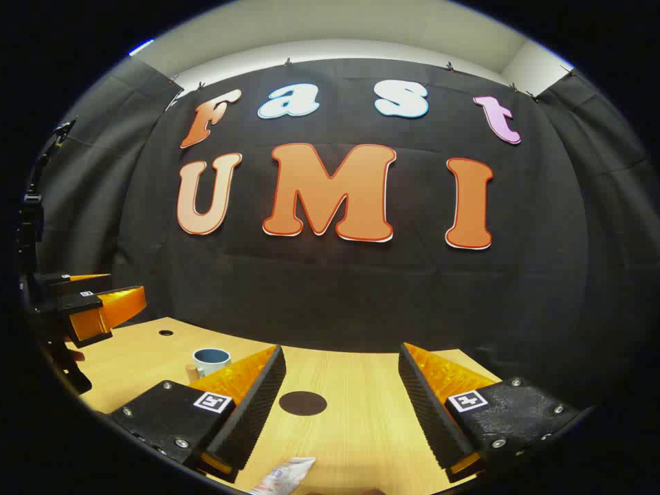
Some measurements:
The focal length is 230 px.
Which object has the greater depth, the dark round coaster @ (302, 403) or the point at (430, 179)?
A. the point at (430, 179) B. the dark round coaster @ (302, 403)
A. the point at (430, 179)
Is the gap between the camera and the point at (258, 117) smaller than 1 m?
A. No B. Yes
B. Yes
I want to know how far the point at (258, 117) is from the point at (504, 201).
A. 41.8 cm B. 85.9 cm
B. 85.9 cm
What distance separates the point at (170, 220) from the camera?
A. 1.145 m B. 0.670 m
B. 0.670 m
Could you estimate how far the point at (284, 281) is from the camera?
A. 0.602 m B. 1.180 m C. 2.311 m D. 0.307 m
A. 0.602 m
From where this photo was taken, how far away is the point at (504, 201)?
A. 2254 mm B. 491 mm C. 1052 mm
B. 491 mm
